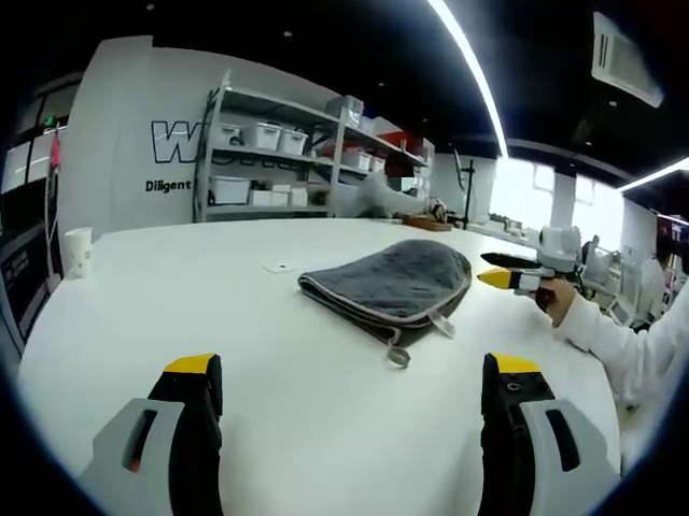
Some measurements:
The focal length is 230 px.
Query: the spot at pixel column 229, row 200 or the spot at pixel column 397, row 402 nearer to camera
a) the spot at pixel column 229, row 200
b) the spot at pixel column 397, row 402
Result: b
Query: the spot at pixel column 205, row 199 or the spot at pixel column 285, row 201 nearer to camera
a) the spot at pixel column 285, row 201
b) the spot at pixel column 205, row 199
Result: b
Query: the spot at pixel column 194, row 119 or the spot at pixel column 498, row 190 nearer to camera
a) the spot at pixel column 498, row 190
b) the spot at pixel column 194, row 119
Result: b
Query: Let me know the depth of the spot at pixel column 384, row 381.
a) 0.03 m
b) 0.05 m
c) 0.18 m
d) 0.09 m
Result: c
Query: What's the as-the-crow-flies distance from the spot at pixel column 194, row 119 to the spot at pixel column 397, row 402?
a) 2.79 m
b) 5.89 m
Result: a
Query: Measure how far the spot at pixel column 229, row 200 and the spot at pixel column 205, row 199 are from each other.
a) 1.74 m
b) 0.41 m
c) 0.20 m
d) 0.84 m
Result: b
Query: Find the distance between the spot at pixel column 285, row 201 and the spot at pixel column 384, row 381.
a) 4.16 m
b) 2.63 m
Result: b
